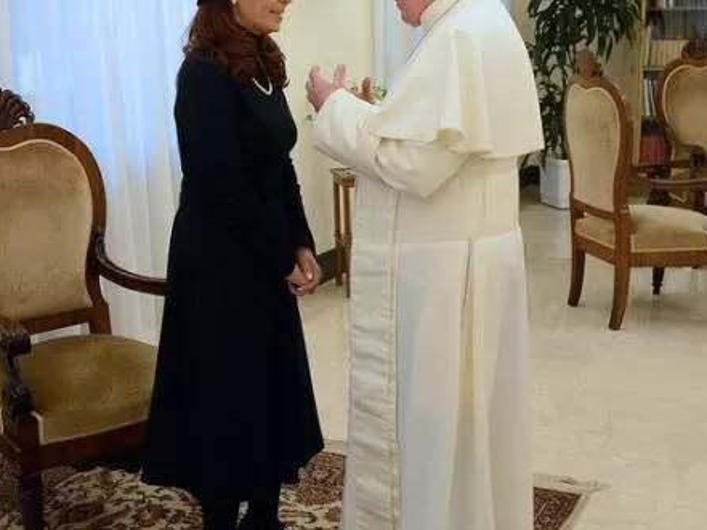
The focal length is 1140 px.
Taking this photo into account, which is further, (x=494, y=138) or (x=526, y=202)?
(x=526, y=202)

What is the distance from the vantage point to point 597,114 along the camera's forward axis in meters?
5.13

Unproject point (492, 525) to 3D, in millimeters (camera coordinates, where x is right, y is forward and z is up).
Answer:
(294, 2405, -551)

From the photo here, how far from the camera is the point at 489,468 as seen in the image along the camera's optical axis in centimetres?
243

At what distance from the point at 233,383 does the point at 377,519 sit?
1.45ft

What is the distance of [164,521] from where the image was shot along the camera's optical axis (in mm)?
3268

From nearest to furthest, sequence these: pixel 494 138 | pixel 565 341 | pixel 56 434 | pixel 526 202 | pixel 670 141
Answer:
1. pixel 494 138
2. pixel 56 434
3. pixel 565 341
4. pixel 670 141
5. pixel 526 202

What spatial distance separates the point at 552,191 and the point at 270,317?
5998 mm

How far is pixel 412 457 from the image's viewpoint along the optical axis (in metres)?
2.38

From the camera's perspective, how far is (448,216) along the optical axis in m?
2.34

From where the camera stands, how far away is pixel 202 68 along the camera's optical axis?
7.96 feet

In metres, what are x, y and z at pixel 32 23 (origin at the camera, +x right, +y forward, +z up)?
(-1.05, 3.75, 0.79)

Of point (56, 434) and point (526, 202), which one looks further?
point (526, 202)

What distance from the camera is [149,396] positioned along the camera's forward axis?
9.97 feet

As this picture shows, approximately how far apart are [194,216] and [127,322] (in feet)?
5.76

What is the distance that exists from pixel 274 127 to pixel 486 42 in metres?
0.52

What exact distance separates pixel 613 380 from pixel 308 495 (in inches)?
63.0

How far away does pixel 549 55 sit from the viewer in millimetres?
8432

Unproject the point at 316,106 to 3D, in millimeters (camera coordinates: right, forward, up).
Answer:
(-80, 2470, 340)

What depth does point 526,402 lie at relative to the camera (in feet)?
8.25

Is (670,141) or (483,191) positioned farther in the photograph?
(670,141)

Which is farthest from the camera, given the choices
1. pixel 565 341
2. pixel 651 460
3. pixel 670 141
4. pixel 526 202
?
pixel 526 202

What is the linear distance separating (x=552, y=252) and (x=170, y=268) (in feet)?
14.9
